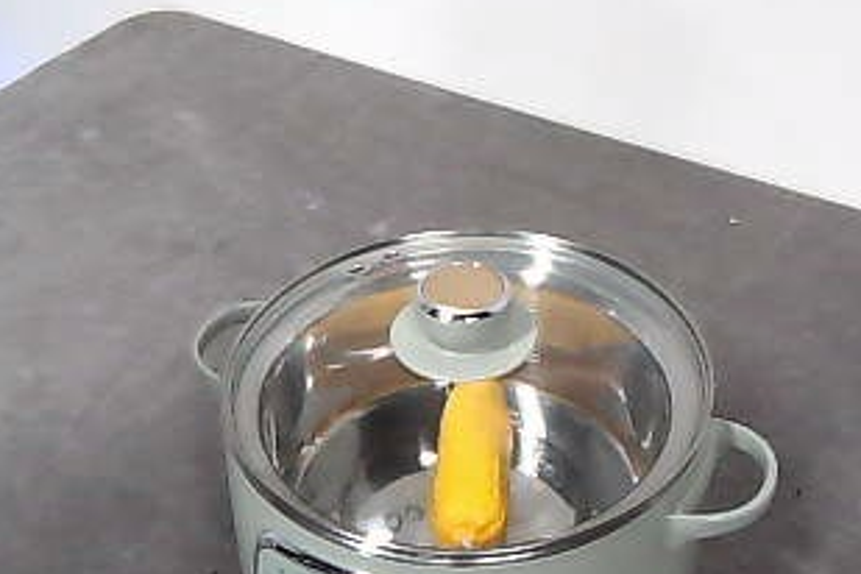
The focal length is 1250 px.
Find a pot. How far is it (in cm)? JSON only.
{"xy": [344, 486], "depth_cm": 70.4}
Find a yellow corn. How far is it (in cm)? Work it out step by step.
Pixel: (469, 500)
Opposite edges: (438, 460), (508, 465)
Apparent span = √((508 - 438)² + (465 - 460)²) = 70 px
True span ≈ 3.5 cm
Depth = focal length × true span / apparent span = 1250 × 3.5 / 70 = 62.5 cm
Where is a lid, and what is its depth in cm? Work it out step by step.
Pixel: (511, 355)
Opposite edges: (227, 398), (709, 398)
Apparent span = 709 - 227 = 482 px
True span ≈ 23.4 cm
Depth = focal length × true span / apparent span = 1250 × 23.4 / 482 = 60.7 cm
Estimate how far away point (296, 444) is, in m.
0.673
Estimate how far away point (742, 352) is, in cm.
81.3
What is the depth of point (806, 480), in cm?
73.1
